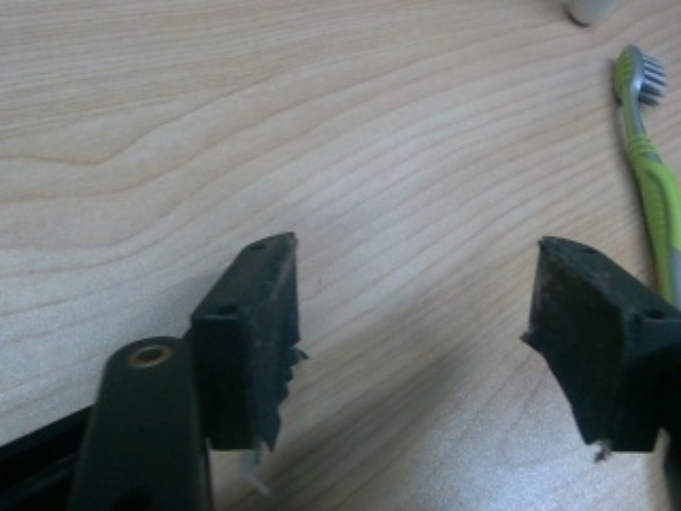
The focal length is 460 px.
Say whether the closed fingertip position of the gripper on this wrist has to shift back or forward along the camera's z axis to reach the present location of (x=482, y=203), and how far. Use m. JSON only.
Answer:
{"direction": "forward", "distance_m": 0.031}

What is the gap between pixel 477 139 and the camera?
15.7 centimetres

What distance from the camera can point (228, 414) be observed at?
0.071 meters

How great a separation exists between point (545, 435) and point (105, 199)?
12.6 cm

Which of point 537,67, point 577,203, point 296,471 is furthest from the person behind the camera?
point 537,67

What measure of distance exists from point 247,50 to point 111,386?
0.125 metres

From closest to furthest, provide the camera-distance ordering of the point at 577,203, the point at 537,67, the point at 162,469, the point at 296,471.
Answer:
the point at 162,469
the point at 296,471
the point at 577,203
the point at 537,67

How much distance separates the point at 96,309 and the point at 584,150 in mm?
165

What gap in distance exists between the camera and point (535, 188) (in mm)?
151

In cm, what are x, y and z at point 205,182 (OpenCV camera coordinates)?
(-3.6, -2.0, 12.9)

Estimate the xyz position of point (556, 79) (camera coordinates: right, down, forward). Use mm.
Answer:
(88, -72, 182)

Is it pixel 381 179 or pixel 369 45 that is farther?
pixel 369 45

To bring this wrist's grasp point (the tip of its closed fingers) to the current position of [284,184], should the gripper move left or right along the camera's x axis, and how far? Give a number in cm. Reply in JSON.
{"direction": "left", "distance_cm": 3.4}

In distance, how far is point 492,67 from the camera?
0.177 m

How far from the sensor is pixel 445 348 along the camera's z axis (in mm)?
119

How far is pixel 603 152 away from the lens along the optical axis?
0.548ft

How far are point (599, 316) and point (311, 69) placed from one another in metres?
0.123

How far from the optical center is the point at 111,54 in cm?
14.3

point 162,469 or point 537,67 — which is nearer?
point 162,469

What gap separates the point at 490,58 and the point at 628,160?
6.7 cm

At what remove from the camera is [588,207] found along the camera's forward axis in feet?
0.499

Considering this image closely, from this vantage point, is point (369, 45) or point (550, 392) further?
point (369, 45)

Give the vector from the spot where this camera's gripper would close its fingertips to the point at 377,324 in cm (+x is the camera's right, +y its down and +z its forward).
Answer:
(-0.8, 1.0, 0.6)

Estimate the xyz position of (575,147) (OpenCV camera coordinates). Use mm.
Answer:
(87, -40, 165)

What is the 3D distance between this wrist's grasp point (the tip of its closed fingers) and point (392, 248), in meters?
0.020

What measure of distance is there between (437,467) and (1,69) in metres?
0.155

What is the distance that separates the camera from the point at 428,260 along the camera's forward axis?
0.131 m
